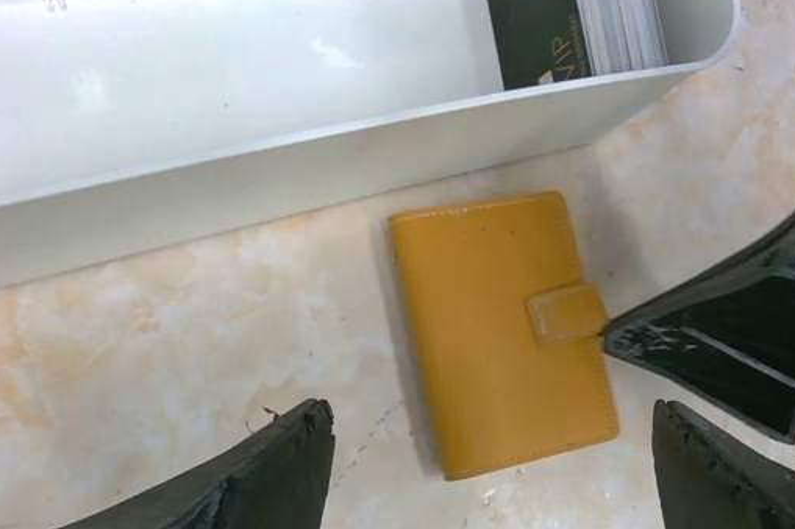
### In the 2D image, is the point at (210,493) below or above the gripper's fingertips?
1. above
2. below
2. below

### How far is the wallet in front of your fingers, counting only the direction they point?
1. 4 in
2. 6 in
1. 4 in

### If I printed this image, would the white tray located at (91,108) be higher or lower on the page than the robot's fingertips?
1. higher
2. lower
1. higher

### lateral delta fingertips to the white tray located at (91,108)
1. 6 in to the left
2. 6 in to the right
1. 6 in to the left

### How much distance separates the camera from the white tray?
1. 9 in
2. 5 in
1. 9 in

